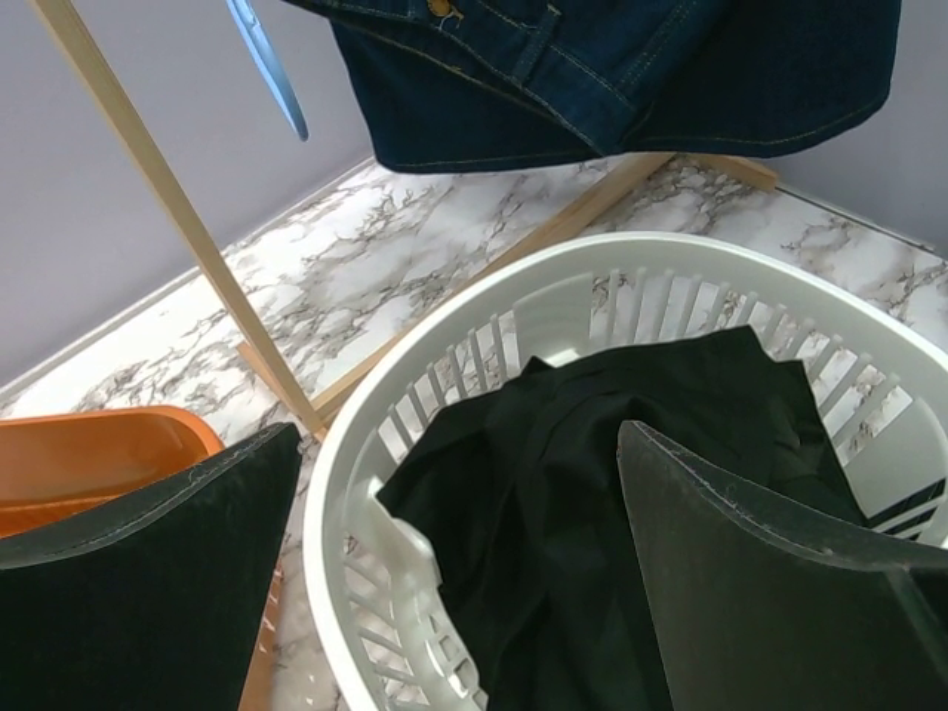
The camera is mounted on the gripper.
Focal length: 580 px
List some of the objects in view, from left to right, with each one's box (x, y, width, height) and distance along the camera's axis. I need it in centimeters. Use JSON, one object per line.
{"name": "orange plastic basket", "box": [0, 406, 224, 130], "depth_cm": 42.9}
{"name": "wooden clothes rack", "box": [31, 0, 747, 438], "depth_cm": 63.7}
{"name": "blue denim garment", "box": [284, 0, 617, 173], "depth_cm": 51.4}
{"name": "white plastic laundry basket", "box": [304, 233, 644, 478], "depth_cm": 40.5}
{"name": "black cloth", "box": [379, 327, 485, 384], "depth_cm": 33.4}

